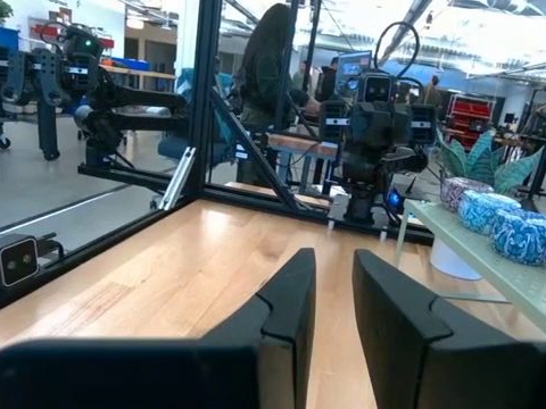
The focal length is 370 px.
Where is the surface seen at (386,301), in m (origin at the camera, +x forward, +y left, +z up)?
(0.073, -0.023, -0.020)

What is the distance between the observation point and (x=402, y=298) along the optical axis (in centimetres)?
7.2

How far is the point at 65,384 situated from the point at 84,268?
1.644ft

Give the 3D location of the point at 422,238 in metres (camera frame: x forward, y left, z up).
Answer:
(0.721, -0.301, -0.067)

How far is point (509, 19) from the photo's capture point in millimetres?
3832

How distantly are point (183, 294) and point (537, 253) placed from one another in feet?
1.23

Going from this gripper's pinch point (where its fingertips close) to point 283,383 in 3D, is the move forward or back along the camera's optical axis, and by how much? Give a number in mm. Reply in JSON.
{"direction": "back", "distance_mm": 60}

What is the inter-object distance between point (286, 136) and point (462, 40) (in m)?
3.27

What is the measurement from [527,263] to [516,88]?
15.566 ft

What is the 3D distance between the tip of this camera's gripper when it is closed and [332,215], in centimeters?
64.8

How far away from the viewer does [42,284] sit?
44.4cm

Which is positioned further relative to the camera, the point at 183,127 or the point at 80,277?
the point at 183,127

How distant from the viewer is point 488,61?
3.99 m

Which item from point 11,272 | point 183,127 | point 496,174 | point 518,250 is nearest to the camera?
point 518,250

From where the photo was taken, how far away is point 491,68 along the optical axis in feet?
13.13

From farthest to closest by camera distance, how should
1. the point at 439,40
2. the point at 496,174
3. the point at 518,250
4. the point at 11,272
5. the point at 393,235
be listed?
the point at 439,40 > the point at 393,235 > the point at 496,174 > the point at 11,272 > the point at 518,250

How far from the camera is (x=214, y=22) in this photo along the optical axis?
700 millimetres

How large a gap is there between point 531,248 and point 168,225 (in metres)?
0.53

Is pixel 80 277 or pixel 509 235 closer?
pixel 509 235

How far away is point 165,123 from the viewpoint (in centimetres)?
90.4

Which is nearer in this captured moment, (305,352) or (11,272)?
(305,352)

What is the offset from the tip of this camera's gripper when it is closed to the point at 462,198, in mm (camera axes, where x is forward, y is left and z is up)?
(306, -202, 25)

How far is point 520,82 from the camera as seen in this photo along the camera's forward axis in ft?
13.13

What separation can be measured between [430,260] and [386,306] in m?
0.64

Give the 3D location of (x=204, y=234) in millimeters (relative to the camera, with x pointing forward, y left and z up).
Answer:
(634, 114, -51)

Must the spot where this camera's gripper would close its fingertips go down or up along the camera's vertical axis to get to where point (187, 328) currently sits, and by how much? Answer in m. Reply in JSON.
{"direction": "down", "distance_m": 0.111}

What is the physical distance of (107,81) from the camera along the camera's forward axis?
83.8 cm
